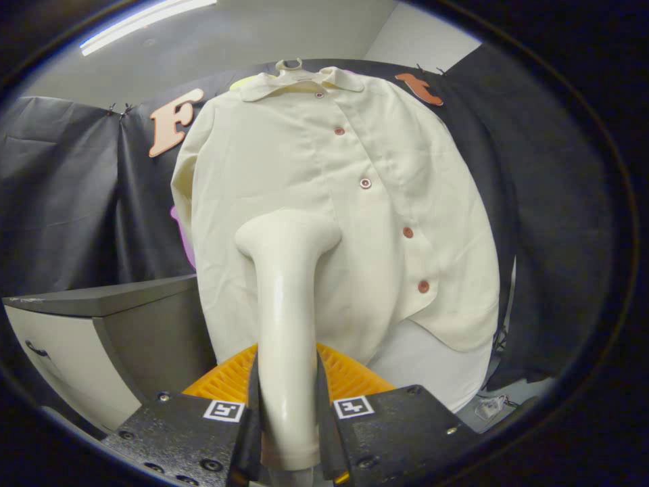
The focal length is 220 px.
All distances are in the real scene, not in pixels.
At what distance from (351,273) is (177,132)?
0.819m

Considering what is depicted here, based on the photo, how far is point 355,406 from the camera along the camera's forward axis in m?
0.061

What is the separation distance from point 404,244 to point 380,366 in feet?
0.578

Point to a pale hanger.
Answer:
(289, 65)

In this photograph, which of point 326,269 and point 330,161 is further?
point 330,161

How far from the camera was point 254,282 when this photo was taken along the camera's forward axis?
8.98 inches

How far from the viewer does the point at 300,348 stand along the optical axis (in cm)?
11.1

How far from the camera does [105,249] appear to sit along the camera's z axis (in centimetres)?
45.0

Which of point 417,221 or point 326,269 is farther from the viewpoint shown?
point 417,221

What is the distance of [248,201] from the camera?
247mm

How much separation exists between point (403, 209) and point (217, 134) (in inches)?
11.41

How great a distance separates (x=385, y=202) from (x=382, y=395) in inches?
9.11

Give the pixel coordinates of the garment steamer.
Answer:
(284, 318)

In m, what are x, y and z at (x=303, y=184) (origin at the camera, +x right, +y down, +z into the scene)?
(-0.024, -0.082, 0.259)

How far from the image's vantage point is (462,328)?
23.1 cm

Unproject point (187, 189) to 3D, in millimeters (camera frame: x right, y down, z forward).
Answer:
(-186, -90, 257)

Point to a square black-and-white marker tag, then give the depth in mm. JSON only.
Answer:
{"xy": [224, 410], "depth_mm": 52}

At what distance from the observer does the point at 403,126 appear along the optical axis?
295mm

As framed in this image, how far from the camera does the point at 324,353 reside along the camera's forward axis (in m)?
0.124
